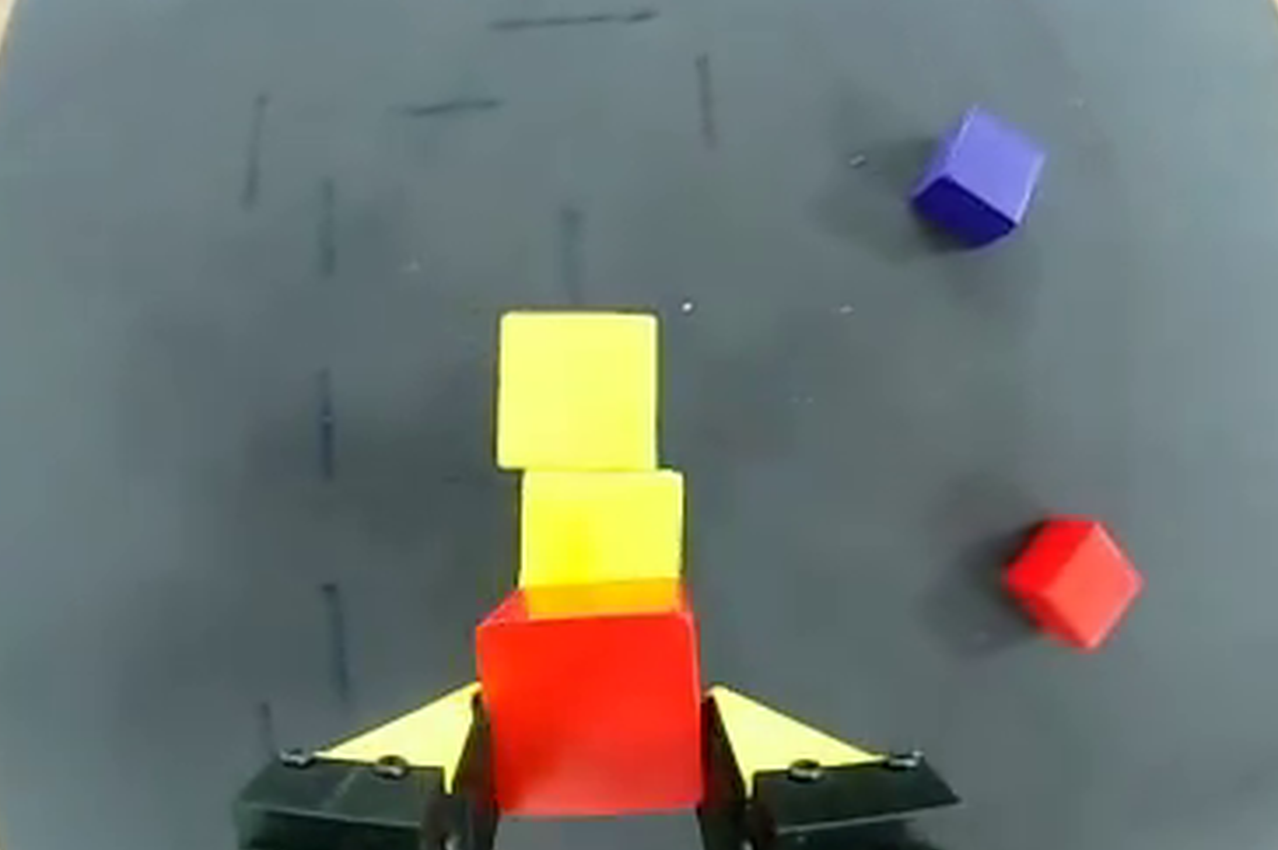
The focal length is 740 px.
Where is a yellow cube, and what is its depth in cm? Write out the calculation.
Location: (579, 376)
Opposite edges: (498, 391), (656, 391)
Size in pixels = 656 - 498 = 158 px
True size ~ 3.0 cm
Depth = focal length * true size / size in pixels = 740 * 3.0 / 158 = 14.1 cm
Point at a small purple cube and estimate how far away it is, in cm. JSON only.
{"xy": [975, 183], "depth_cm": 19.5}
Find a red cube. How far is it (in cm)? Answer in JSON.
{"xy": [586, 666], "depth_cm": 10.0}
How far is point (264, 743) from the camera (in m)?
0.226
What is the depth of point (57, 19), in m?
0.248
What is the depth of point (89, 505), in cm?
23.3
